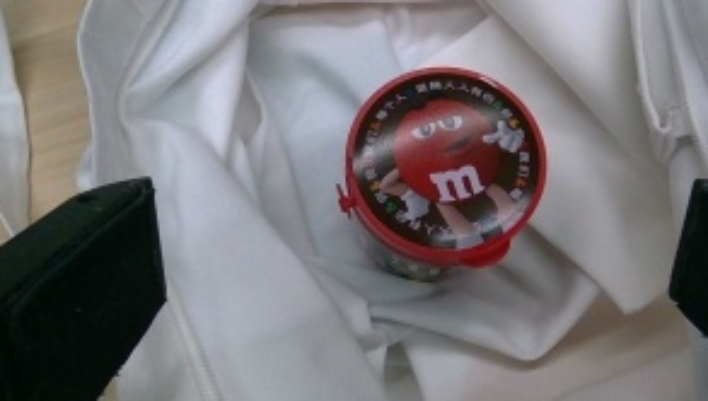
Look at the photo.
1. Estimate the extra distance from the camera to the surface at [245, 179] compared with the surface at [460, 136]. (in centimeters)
4.4 cm
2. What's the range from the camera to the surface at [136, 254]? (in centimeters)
8.4 cm
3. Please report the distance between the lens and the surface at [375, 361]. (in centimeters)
18.0 cm
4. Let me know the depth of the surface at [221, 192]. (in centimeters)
18.9 cm
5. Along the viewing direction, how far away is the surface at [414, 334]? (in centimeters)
19.3 cm
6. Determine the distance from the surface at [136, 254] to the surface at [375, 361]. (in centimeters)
11.4 cm
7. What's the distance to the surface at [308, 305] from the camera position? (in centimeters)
17.0 cm
